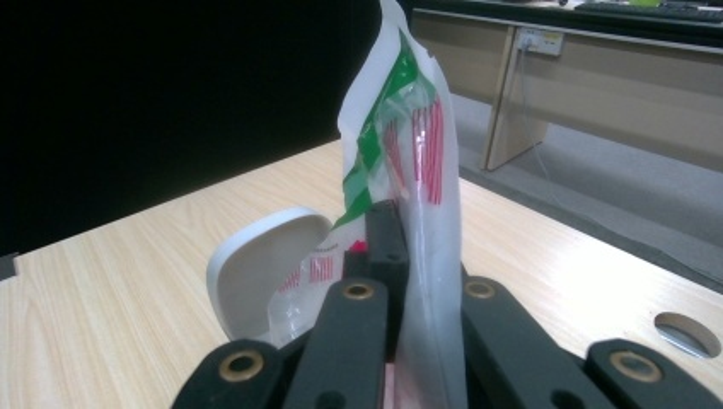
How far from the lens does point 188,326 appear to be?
34.4cm

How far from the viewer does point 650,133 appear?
1.335m

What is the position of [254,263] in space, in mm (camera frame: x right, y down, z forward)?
(-53, 29, 185)

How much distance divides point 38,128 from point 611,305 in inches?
32.47

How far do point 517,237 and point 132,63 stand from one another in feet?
2.213

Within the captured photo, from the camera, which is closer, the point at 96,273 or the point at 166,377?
the point at 166,377

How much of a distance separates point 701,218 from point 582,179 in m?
0.483

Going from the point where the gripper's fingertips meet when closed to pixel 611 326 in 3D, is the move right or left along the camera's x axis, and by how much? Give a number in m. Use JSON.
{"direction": "right", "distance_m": 0.229}

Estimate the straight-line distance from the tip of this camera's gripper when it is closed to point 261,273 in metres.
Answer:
0.103

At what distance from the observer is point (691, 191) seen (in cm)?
176.3

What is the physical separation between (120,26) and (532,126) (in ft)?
6.211

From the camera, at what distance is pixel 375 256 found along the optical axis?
0.267 feet

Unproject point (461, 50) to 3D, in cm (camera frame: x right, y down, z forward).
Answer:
(47.1, -72.4, 171.4)

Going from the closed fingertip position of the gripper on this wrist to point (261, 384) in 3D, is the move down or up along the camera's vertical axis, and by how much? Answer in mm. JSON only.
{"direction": "down", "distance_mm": 18}

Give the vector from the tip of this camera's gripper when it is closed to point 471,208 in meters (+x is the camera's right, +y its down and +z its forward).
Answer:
(0.143, -0.004, 0.391)

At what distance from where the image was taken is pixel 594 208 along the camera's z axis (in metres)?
1.652

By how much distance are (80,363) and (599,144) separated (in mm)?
2528

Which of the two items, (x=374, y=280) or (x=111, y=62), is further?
(x=111, y=62)

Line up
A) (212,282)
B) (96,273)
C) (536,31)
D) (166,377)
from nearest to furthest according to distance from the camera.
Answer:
(212,282) < (166,377) < (96,273) < (536,31)

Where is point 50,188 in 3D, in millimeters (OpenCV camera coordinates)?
(-532, -30, 630)

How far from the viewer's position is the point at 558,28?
1.358m

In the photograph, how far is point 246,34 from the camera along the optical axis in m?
0.745

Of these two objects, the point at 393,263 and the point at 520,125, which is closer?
the point at 393,263

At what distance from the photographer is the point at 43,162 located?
0.608 meters

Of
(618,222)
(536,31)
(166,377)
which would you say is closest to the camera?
(166,377)

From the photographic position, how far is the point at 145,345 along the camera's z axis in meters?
0.329

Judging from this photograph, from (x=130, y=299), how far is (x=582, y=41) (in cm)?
161.3
